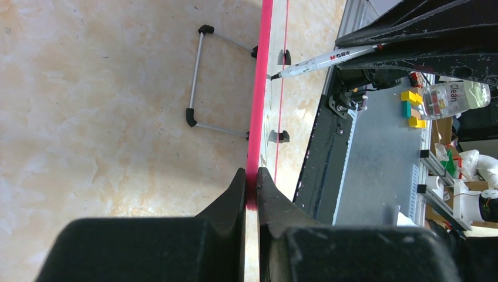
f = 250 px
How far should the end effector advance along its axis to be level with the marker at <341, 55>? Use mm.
Approx. 88 mm

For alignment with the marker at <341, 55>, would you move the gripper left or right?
Right

